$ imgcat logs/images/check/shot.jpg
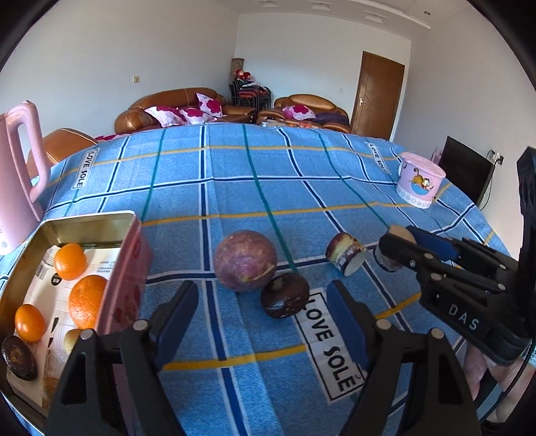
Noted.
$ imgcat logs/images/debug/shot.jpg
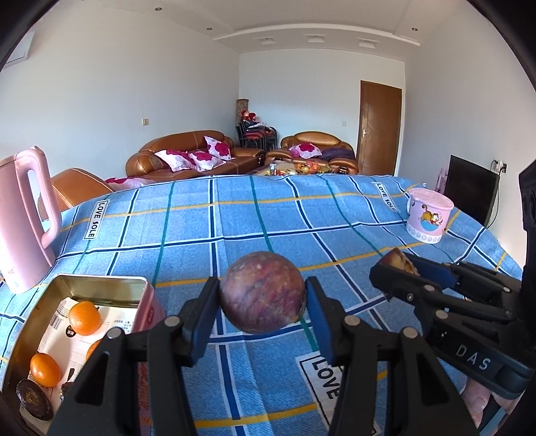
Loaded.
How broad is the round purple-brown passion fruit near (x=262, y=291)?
Somewhere near 0.046 metres.
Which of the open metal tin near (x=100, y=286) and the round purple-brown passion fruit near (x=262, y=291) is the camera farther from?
The more distant is the open metal tin.
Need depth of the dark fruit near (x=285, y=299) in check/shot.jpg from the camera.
Close to 0.133 metres.
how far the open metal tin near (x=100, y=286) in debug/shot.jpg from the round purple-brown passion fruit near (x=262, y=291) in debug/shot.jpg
0.187 metres or so.
